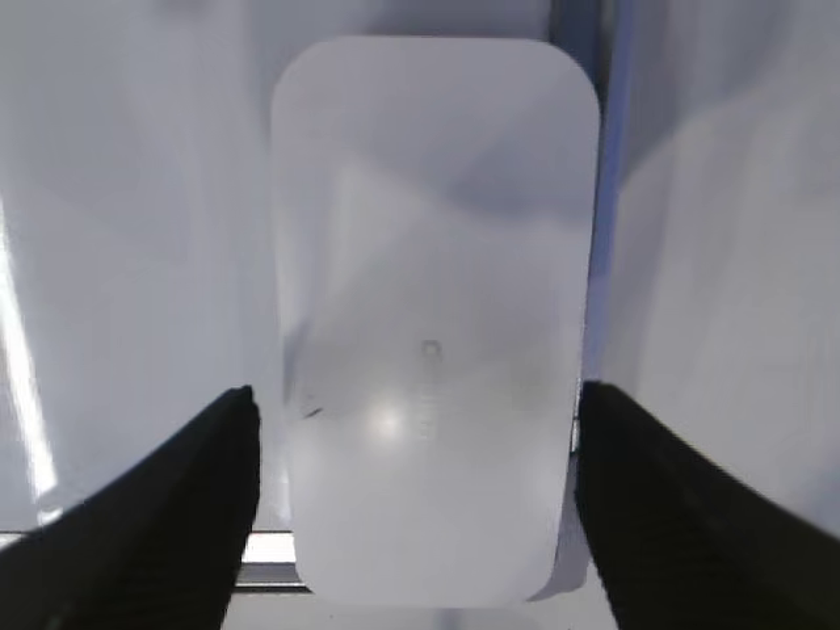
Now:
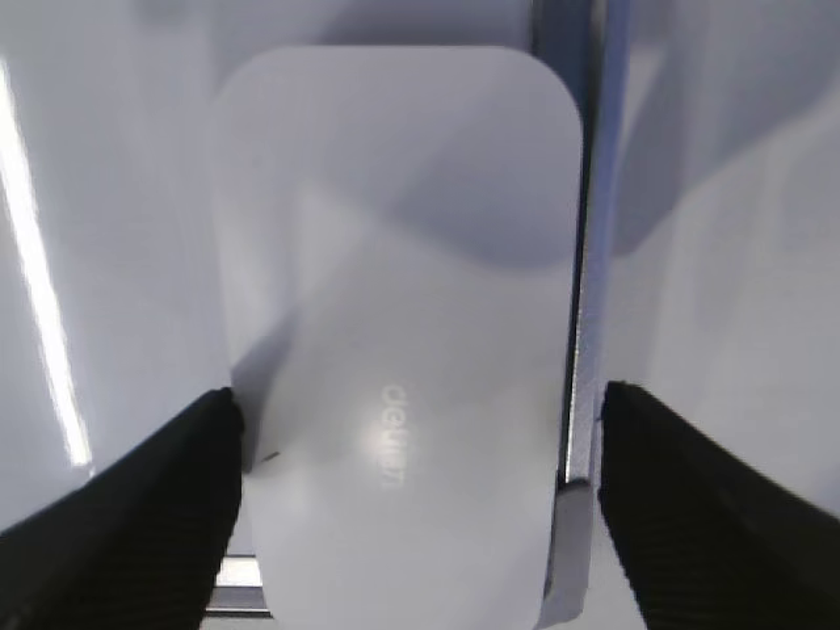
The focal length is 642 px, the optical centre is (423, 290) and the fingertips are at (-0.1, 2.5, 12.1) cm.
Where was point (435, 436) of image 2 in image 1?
[465, 389]
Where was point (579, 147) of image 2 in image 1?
[596, 124]
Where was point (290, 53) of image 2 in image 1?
[346, 41]
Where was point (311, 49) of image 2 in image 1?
[365, 38]
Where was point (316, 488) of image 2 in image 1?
[353, 443]
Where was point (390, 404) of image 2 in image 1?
[425, 358]
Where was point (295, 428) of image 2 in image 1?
[336, 385]
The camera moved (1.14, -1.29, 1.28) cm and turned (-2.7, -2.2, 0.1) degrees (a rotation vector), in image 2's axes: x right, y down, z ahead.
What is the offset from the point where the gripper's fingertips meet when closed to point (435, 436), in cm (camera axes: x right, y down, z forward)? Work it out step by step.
Match in image 1: (465, 389)
Lens distortion: small
Corrected for the turn = (465, 389) rotated by (2.7, 2.2, -0.1) degrees = (490, 358)
Parallax in y = 358 − 436 = -78 px
Pixels from centre = 358 − 290 = 68 px
Depth = (focal length × move down − pixels from centre × move ahead) ÷ parallax = (642 × (-1.29) − 68 × 1.28) ÷ (-78) = (-828.18 − 87.04) ÷ (-78) = -915.22 ÷ (-78) = 11.7 cm
Right of the camera = (x − centre x) × depth ÷ focal length = (435 − 423) × 11.7 ÷ 642 = 0.2 cm
Down from the camera = (y − centre y) × depth ÷ focal length = (436 − 290) × 11.7 ÷ 642 = 2.7 cm
Offset = (right, down, depth) − fingertips = (0.2, 2.7, 11.7) − (-0.1, 2.5, 12.1) = (0.3, 0.2, -0.4) cm
Between the fingers? yes
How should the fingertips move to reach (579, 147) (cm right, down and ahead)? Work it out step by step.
Match in image 1: (596, 124)
Lens distortion: small
Corrected for the turn = (596, 124) rotated by (2.7, 2.2, -0.1) degrees = (625, 89)
Parallax in y = 89 − 147 = -58 px
Pixels from centre = 89 − 290 = -201 px
Depth = (focal length × move down − pixels from centre × move ahead) ÷ parallax = (642 × (-1.29) − (-201) × 1.28) ÷ (-58) = (-828.18 − (-257.28)) ÷ (-58) = -570.9 ÷ (-58) = 9.8 cm
Right of the camera = (x − centre x) × depth ÷ focal length = (579 − 423) × 9.8 ÷ 642 = 2.4 cm
Down from the camera = (y − centre y) × depth ÷ focal length = (147 − 290) × 9.8 ÷ 642 = -2.2 cm
Offset = (right, down, depth) − fingertips = (2.4, -2.2, 9.8) − (-0.1, 2.5, 12.1) = (2.5, -4.7, -2.3) cm
Between the fingers? no
